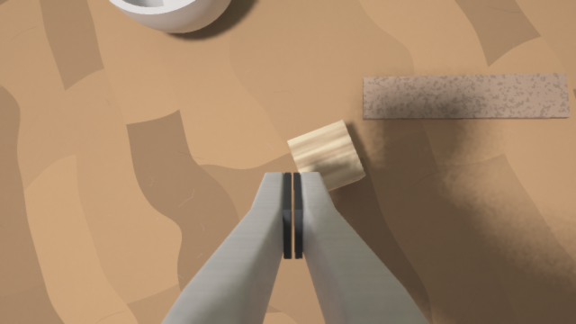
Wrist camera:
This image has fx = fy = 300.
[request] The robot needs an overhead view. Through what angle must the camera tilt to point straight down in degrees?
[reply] 11
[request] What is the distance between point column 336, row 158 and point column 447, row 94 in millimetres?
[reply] 88
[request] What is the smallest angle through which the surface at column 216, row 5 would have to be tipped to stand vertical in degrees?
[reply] 11
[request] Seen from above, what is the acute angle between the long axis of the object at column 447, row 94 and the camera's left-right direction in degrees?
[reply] 2
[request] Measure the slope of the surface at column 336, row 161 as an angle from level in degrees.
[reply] 0
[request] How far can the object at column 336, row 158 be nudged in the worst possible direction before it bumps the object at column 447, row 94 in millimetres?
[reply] 17
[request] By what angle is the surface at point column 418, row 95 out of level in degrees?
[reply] 0
